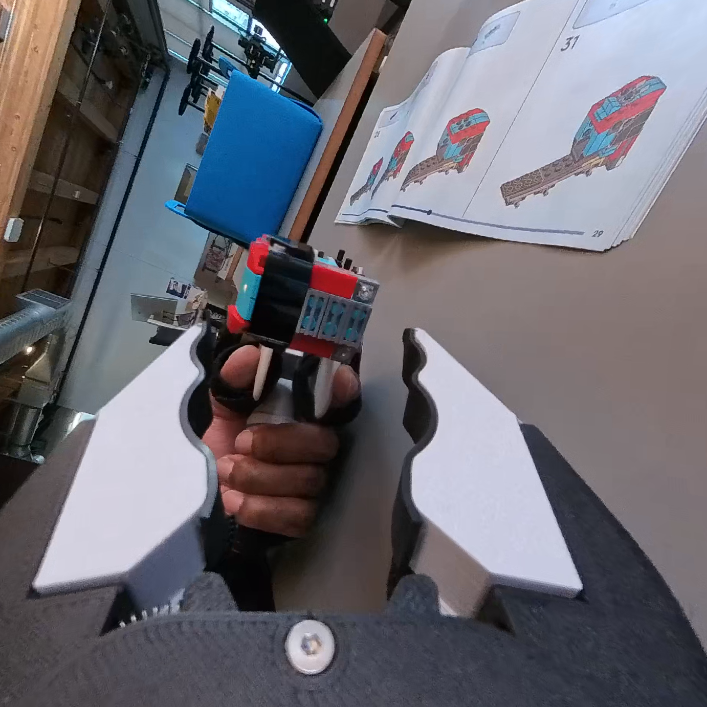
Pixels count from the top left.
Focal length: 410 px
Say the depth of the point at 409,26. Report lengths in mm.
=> 515 mm
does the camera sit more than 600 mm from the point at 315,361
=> no
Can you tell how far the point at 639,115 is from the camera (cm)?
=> 16.8 cm
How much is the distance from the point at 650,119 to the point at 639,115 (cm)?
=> 0.6 cm
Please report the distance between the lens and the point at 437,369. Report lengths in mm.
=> 113 mm
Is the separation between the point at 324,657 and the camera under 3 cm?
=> no
